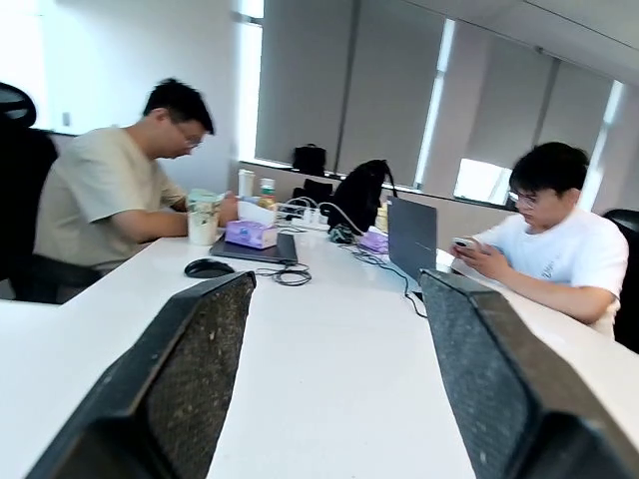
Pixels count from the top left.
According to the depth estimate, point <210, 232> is 849 millimetres from the camera.
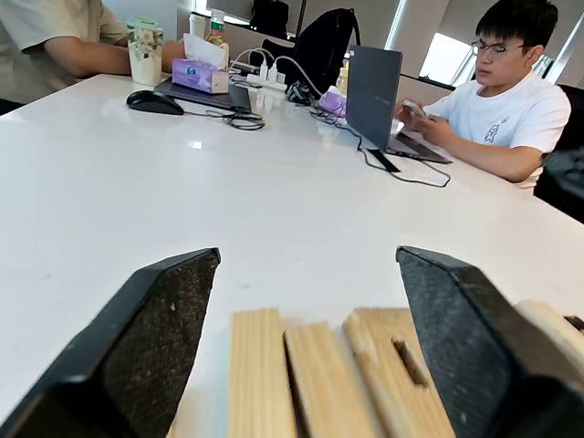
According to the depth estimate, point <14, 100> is 759 millimetres from the camera.
